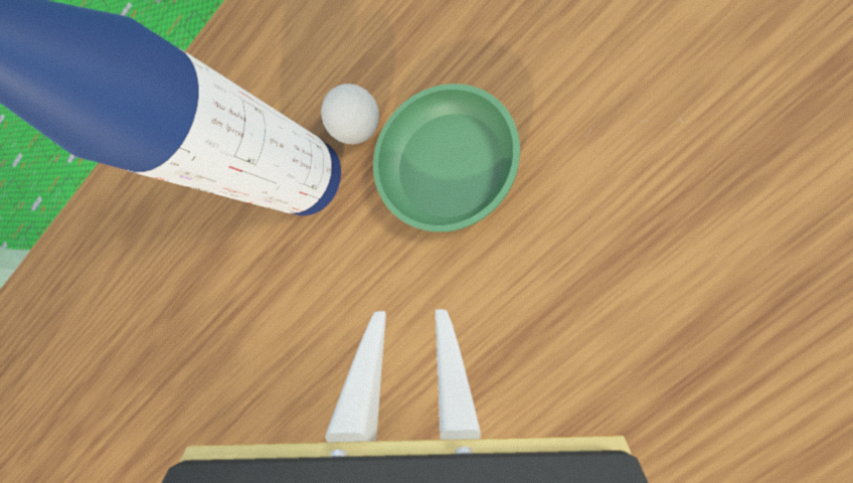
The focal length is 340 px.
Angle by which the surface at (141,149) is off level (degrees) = 90°
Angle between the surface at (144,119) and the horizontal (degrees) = 90°
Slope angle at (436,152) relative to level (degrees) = 0°
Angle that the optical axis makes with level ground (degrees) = 71°
